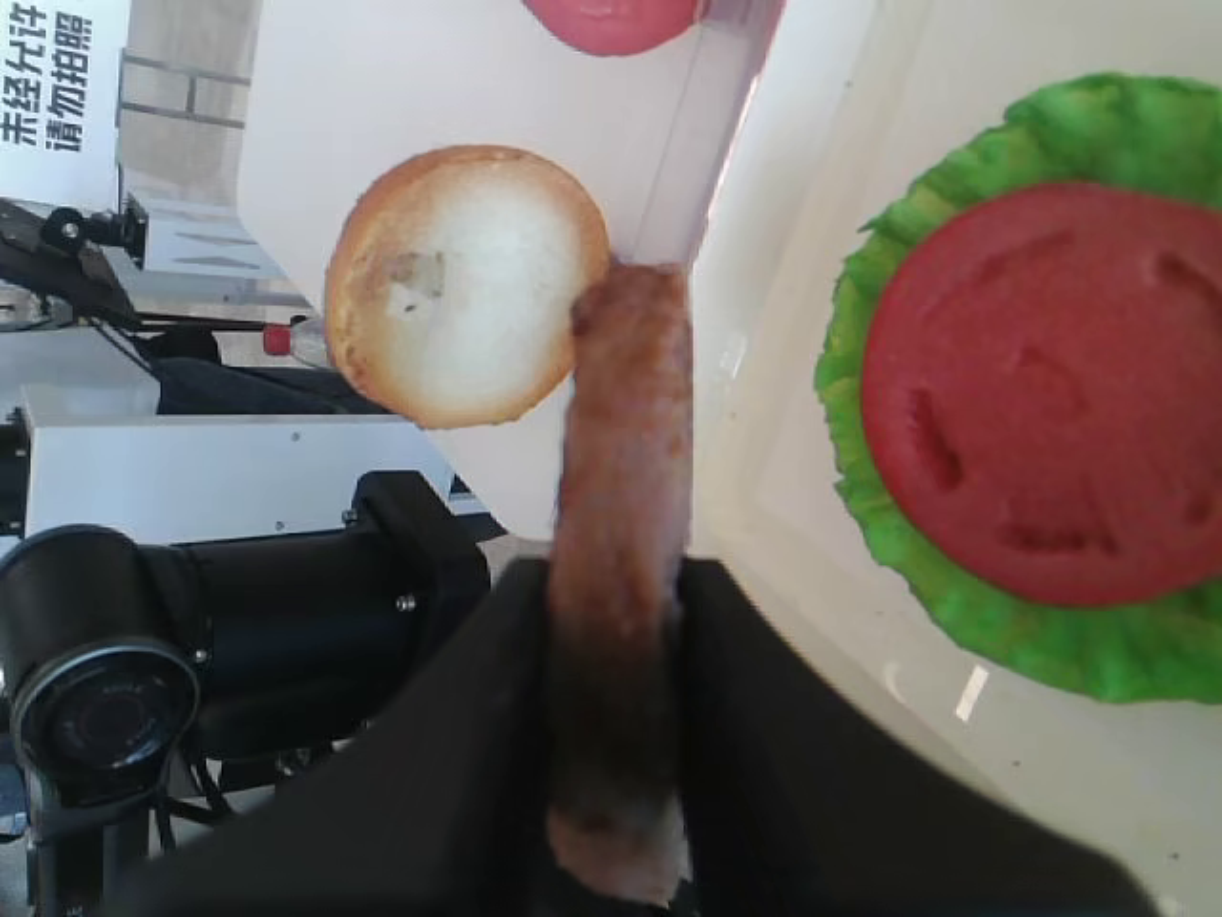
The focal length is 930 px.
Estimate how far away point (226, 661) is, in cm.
38.6
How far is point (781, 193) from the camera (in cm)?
26.3
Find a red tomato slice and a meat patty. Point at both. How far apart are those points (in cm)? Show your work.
Red tomato slice: pixel (1041, 381), depth ≈ 18.3 cm
Meat patty: pixel (625, 486), depth ≈ 10.0 cm
Offset in the image plane ≈ 8.3 cm
Depth offset = 18.3 - 10.0 = 8.3 cm
Total distance = sqrt(offset in the image plane^2 + depth offset^2) = sqrt(8.3^2 + 8.3^2) = 11.7 cm
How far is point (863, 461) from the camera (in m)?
0.217
